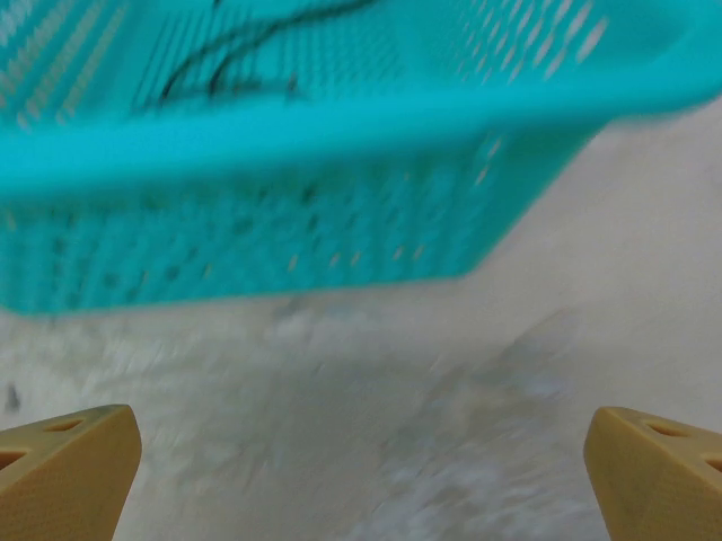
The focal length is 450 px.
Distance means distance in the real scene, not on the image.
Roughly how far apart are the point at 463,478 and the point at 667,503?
0.246 feet

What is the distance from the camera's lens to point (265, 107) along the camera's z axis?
0.260ft

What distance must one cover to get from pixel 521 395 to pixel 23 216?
15.5 cm

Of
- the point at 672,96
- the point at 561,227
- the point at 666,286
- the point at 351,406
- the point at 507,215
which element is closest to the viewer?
the point at 672,96

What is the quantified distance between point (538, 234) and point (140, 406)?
174 mm

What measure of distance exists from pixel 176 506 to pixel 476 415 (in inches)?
3.97

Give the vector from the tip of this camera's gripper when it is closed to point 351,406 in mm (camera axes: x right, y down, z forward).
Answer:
(-3, 14, 60)

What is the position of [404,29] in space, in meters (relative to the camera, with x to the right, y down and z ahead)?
(0.031, -0.161, 0.299)

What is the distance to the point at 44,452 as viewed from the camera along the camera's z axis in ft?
0.23

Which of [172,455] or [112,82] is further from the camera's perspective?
[112,82]

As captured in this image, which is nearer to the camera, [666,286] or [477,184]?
[477,184]

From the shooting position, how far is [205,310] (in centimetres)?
18.1

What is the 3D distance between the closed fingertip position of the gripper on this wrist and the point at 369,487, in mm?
57

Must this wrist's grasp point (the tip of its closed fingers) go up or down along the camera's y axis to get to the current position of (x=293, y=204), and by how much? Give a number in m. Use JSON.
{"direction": "up", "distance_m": 0.050}

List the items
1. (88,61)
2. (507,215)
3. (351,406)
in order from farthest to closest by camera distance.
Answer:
(88,61) > (351,406) > (507,215)

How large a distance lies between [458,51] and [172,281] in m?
0.18

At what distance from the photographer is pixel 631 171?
0.21 metres

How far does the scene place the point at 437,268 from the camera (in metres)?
0.16

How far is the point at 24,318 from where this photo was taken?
18.3cm

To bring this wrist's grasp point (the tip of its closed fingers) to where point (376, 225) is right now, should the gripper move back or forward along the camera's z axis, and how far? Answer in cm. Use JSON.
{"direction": "forward", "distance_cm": 3.3}

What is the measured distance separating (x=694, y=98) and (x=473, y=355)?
0.351 ft

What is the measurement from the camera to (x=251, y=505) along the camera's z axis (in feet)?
0.45

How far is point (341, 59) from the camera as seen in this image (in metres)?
0.29

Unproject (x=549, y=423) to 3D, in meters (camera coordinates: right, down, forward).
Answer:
(0.064, 0.052, 0.147)

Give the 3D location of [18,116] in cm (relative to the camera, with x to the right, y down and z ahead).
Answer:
(-15.9, -7.1, 20.6)

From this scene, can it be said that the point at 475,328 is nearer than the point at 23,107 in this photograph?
Yes

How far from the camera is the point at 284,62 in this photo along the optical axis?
287 mm
